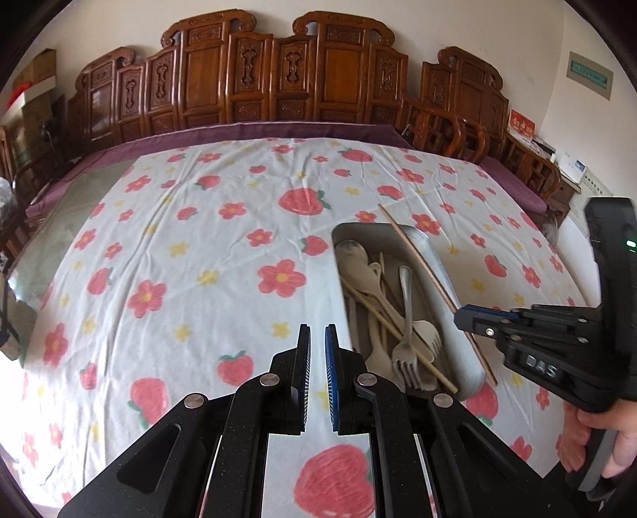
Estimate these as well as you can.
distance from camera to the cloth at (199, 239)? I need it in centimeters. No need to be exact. ~31 cm
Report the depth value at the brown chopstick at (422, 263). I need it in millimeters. ~259 mm
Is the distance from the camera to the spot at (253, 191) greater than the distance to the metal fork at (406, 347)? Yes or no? yes
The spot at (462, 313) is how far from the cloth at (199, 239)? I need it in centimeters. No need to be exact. ~32 cm
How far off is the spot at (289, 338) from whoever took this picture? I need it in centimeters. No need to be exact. ~23 cm
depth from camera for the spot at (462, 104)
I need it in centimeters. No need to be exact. ~100 cm
